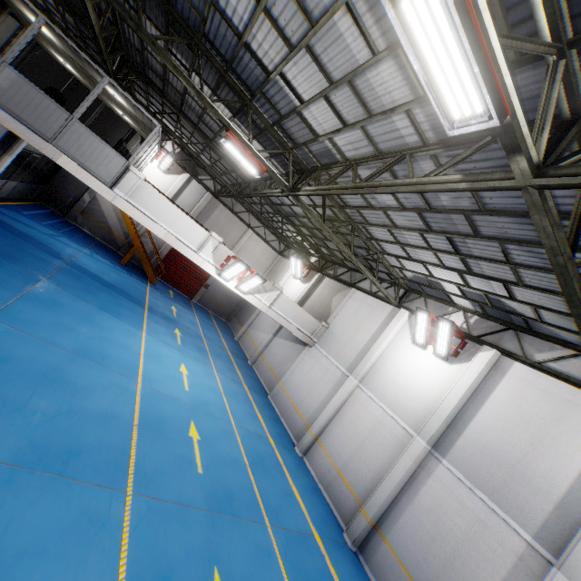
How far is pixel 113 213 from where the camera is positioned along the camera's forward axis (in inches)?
834

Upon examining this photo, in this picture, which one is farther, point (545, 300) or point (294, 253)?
point (294, 253)

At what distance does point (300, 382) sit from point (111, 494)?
1085cm

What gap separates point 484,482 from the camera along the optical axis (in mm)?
8172

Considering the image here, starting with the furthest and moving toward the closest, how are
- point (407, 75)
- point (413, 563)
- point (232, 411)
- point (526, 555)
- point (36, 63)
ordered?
point (36, 63)
point (232, 411)
point (413, 563)
point (526, 555)
point (407, 75)

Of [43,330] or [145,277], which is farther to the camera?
[145,277]

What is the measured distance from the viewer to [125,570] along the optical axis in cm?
461

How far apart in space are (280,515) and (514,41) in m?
10.8

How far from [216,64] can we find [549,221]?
29.9 feet

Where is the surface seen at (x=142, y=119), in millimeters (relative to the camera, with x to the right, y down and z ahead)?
(-5903, -6848, 11625)

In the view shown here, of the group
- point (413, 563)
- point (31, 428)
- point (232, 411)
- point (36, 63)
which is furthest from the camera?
point (36, 63)

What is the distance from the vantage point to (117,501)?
5484mm

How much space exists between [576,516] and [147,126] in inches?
725

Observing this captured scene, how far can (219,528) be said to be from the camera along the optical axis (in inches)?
257

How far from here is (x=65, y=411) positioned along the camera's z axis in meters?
6.43

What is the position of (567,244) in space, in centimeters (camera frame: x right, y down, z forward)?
(415, -69, 435)

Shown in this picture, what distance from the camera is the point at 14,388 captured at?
19.9ft

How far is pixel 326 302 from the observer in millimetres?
18344

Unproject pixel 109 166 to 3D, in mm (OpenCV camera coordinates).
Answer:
(-6580, -4502, 10555)

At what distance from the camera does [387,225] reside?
1009 cm

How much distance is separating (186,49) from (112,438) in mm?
11200

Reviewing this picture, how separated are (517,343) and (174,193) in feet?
74.3

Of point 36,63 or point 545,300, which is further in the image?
point 36,63
